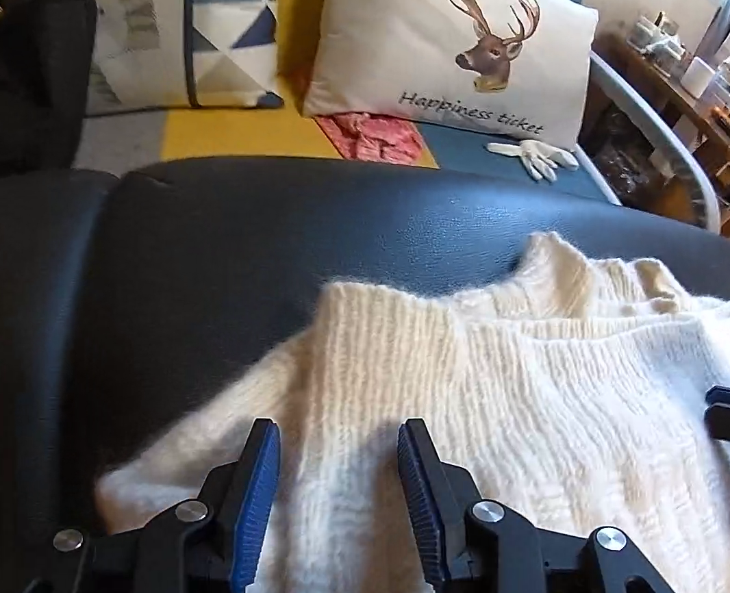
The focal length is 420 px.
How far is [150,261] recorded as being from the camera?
17.2 cm

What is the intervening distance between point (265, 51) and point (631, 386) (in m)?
0.563

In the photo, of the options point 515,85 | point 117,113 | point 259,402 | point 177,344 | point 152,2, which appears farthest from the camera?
point 515,85

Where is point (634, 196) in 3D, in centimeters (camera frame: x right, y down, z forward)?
(77.3, -29.7, 100.6)

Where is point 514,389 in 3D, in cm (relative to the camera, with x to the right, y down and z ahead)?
(5.5, 3.3, 14.3)

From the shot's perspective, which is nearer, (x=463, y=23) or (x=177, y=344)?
(x=177, y=344)

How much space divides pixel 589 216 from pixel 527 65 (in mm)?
428

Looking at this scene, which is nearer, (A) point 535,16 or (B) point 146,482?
(B) point 146,482

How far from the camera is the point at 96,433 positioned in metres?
0.126

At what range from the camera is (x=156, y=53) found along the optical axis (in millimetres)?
427

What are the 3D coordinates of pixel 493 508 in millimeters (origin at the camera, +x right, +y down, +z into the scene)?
(27, 43, 77)

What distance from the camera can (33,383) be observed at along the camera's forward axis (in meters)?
0.128

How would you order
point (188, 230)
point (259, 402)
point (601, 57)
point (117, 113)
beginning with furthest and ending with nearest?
point (601, 57) → point (117, 113) → point (188, 230) → point (259, 402)

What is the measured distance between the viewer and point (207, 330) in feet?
0.525

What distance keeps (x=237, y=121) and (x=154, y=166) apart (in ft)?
1.223

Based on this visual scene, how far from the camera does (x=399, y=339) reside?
0.443ft

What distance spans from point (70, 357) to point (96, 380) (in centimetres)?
1.8

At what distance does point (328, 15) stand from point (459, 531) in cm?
61.4

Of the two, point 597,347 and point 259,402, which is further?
point 597,347

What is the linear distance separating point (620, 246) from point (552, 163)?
0.465 m

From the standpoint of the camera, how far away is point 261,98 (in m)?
0.543

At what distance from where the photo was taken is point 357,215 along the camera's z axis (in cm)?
21.4

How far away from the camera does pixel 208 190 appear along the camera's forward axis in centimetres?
20.2
